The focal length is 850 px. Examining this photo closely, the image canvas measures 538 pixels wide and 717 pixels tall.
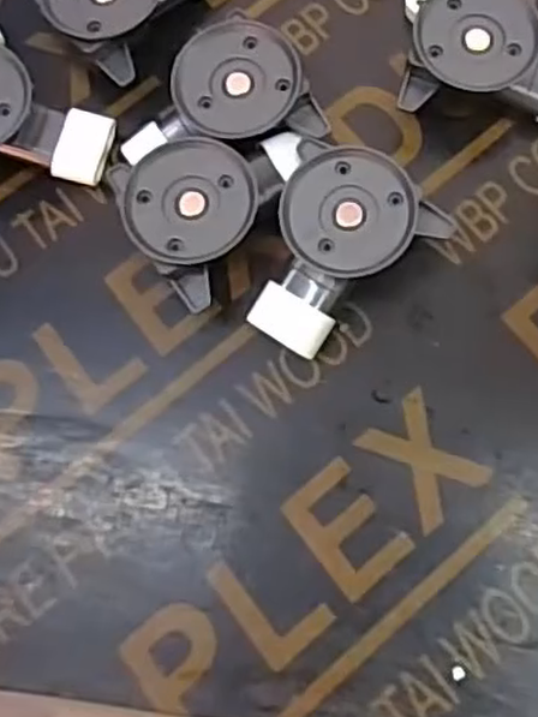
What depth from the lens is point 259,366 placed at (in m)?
0.29

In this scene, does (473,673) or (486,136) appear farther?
(486,136)

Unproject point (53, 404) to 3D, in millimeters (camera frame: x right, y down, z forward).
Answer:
(-70, 14, 291)

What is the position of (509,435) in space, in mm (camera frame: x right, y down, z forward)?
(77, 24, 273)

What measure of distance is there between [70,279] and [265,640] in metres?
0.13

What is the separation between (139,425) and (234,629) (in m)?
0.07

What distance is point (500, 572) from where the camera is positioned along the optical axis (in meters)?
0.27

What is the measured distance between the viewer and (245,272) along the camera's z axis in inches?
11.57

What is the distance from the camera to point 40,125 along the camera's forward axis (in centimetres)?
29.9

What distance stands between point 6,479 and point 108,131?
0.12 metres

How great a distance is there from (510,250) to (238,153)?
98 millimetres

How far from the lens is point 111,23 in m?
0.29

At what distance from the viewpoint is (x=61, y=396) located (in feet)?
0.96

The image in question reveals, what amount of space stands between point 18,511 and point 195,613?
2.54 inches

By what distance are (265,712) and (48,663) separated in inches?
2.66

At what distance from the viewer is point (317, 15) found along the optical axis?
1.020ft

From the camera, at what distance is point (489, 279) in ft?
0.93

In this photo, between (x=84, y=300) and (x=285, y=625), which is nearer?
(x=285, y=625)

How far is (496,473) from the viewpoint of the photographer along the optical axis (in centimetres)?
27.1

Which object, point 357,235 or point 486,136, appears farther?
point 486,136

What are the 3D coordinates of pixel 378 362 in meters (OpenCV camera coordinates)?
(0.036, 0.001, 0.282)
